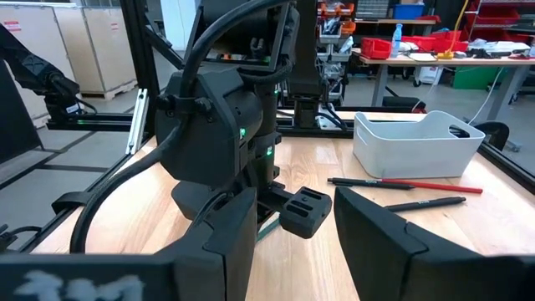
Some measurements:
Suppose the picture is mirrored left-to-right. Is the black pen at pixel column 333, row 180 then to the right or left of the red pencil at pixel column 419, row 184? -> Right
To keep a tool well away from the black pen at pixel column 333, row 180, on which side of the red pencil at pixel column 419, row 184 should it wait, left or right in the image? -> Right
